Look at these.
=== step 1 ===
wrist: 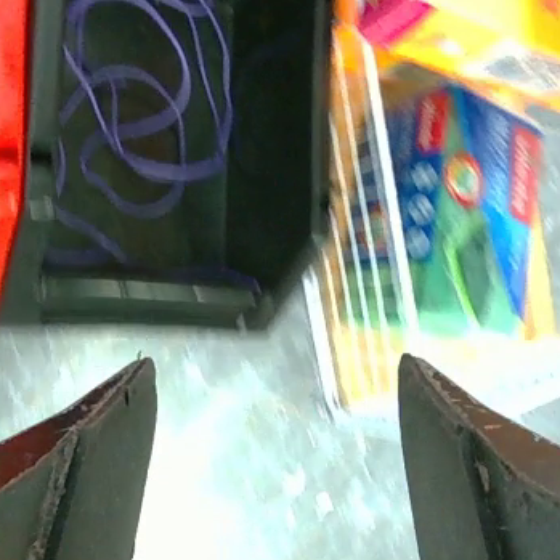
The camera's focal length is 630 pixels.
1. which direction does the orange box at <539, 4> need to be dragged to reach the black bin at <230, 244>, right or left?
left
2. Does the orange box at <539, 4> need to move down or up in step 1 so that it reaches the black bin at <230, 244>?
down
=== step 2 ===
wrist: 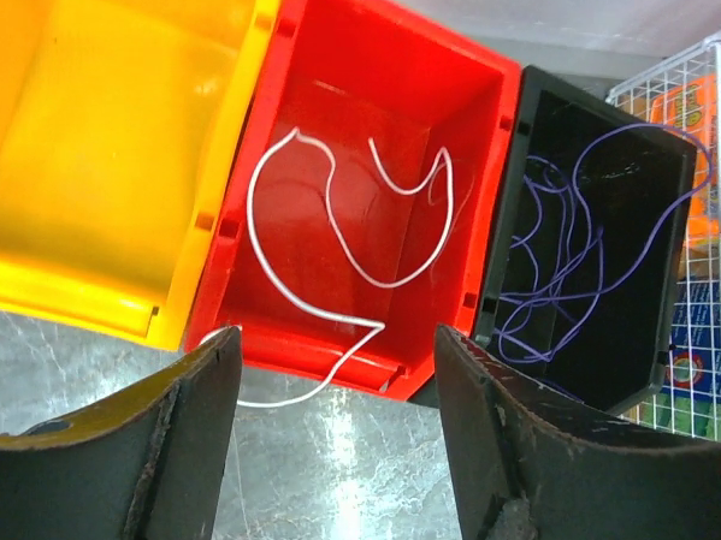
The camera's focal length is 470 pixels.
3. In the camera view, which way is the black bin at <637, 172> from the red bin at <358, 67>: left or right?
right
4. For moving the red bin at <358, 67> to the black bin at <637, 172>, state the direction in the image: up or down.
down
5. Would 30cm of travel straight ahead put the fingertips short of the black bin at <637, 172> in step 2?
No
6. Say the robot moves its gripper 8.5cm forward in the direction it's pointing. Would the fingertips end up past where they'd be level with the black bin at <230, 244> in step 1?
No
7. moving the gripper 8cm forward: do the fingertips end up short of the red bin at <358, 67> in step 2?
Yes
